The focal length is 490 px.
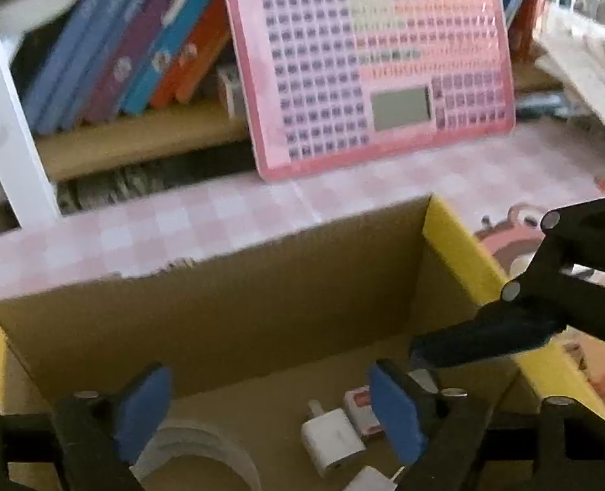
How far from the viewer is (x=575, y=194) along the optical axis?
0.447 metres

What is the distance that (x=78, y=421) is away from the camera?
0.275 ft

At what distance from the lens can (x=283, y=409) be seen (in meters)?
0.282

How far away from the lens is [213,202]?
1.407 ft

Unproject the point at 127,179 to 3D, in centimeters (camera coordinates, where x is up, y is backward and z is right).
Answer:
(7.0, -49.2, -18.3)

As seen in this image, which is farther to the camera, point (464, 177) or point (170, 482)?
point (464, 177)

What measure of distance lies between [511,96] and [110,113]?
1.441 ft

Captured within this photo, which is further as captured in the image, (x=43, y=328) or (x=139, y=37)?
(x=139, y=37)

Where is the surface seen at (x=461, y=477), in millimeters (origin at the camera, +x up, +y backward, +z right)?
(-36, -68, 25)

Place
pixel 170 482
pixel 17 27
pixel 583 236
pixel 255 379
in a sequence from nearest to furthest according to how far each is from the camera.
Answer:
pixel 583 236 → pixel 170 482 → pixel 255 379 → pixel 17 27

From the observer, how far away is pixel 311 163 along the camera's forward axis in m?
0.452

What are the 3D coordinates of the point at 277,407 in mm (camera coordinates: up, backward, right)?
(-97, -283, -14)

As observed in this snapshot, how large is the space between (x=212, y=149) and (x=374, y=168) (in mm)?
172

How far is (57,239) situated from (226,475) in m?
0.263

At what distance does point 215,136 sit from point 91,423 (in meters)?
0.397

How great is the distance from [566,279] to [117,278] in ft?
0.584

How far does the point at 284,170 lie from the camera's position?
44.5 cm

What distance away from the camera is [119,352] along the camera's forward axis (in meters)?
0.236

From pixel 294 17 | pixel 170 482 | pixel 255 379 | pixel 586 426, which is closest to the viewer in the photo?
pixel 586 426

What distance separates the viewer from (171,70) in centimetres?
45.6

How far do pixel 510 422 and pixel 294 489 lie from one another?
0.631 feet

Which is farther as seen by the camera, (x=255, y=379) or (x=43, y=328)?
(x=255, y=379)

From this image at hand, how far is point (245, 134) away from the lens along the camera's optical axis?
0.458m
